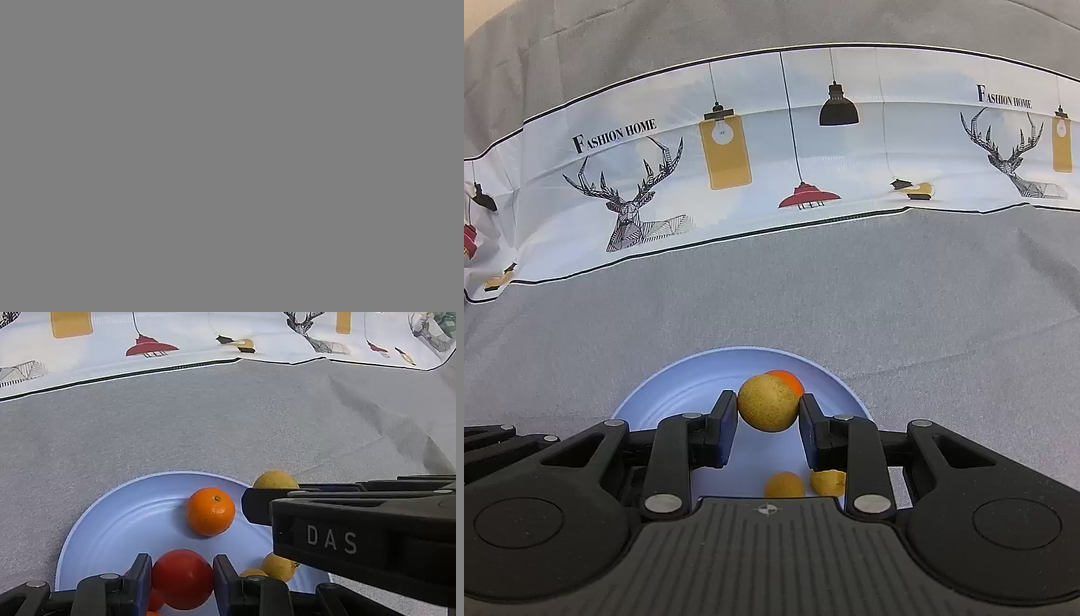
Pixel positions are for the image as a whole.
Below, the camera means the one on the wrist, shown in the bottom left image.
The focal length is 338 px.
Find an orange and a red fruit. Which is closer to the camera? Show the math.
Orange: pixel (210, 511), depth ≈ 26.3 cm
Red fruit: pixel (182, 579), depth ≈ 14.0 cm
Comparison: 14.0 < 26.3
Closer to the camera: red fruit
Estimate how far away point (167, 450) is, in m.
0.34
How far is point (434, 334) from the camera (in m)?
0.81
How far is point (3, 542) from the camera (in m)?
0.24
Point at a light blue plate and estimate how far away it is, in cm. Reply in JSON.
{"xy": [121, 527], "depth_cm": 26.1}
